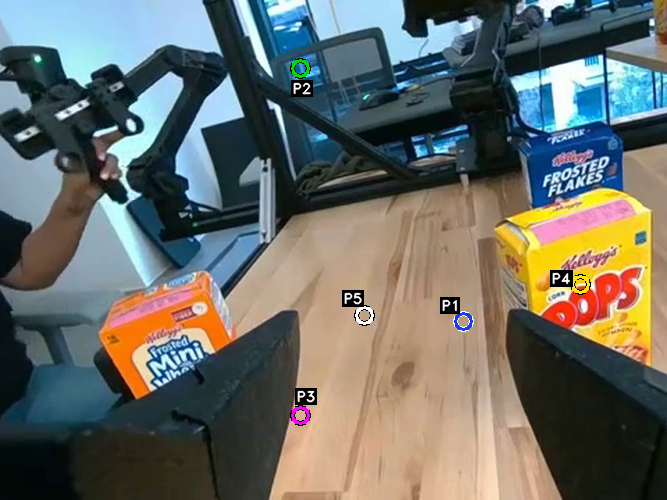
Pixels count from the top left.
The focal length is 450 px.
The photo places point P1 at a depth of 390mm.
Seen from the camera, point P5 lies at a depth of 446mm.
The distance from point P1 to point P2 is 1689mm.
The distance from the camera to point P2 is 1855mm.
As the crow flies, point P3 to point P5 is 129mm.
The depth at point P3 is 348mm.
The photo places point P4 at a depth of 237mm.
